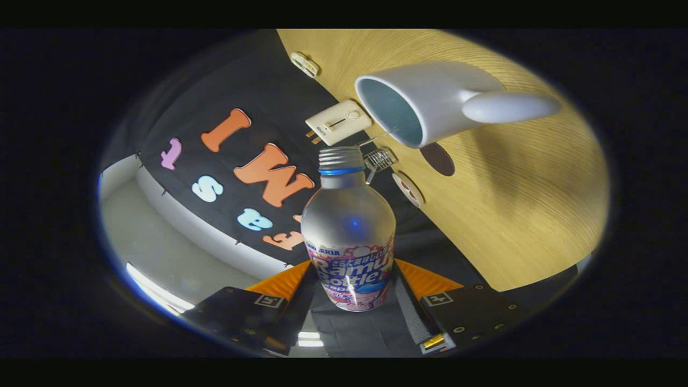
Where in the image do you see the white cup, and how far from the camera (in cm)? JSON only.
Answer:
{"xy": [424, 102], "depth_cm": 7.4}

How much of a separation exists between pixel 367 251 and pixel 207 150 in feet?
3.14

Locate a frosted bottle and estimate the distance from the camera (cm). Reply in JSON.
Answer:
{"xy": [348, 226], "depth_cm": 9.9}

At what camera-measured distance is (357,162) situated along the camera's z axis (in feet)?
0.34

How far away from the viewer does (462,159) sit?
0.677ft

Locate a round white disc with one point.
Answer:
(407, 188)

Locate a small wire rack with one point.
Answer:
(380, 159)

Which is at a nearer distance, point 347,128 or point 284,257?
point 347,128

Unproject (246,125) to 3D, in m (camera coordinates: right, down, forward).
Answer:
(-0.460, -0.391, 0.631)

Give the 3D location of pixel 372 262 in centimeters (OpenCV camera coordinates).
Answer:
(1.5, 4.6, 10.8)

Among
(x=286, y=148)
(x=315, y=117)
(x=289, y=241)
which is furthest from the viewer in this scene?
(x=289, y=241)

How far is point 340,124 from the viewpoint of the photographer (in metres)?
0.45

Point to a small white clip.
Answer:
(305,64)

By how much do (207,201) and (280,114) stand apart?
2.517 feet

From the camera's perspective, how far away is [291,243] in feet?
4.55

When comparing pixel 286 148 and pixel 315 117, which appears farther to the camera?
pixel 286 148

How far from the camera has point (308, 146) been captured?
813mm

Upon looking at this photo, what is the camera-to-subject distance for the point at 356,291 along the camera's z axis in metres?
0.12

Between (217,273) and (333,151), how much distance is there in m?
2.57

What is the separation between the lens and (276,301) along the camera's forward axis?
0.07 metres

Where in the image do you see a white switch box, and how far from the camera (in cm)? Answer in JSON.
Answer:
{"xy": [337, 122], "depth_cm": 44.3}

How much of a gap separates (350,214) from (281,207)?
1058 millimetres

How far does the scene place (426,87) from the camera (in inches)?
2.79
